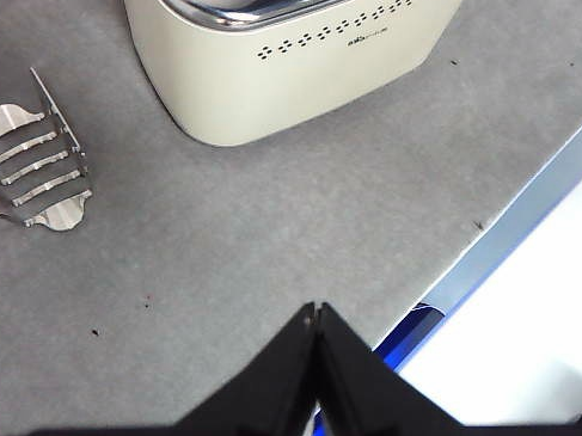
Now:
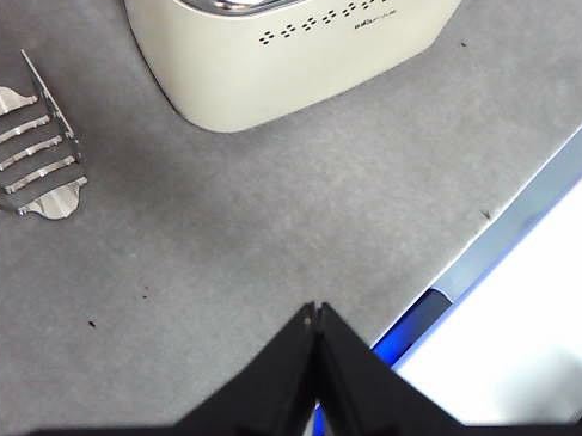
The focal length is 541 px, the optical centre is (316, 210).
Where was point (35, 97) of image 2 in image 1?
[42, 114]
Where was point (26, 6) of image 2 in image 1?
[35, 28]
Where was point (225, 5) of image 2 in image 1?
[225, 21]
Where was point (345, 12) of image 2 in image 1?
[339, 29]
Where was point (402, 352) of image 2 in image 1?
[398, 361]
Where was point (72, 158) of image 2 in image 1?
[77, 172]
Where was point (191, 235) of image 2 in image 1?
[192, 246]
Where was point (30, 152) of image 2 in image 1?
[37, 166]
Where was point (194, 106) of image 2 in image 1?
[195, 122]
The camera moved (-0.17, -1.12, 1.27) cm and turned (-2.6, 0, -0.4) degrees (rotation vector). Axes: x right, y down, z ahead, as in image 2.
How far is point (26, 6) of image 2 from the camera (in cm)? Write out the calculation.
In image 1: (35, 28)
Lens distortion: small
Corrected for the turn = (35, 28) rotated by (2.6, 0, 0.4) degrees = (32, -2)
Shift in y = -2 - 6 = -8 px, too small to triangulate
Estimated depth ≈ 43.8 cm
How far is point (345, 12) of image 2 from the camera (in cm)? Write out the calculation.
In image 1: (339, 29)
Lens distortion: small
Corrected for the turn = (339, 29) rotated by (2.6, 0, 0.4) degrees = (341, 1)
Shift in y = 1 - 12 = -11 px
Pixels from centre = 1 - 210 = -209 px
Depth = (focal length · move down - pixels from centre · move ahead) / shift = (541 · (-1.12) - (-209) · 1.27) / (-11) = (-605.92 - (-265.43)) / (-11) = -340.49 / (-11) = 31.0 cm
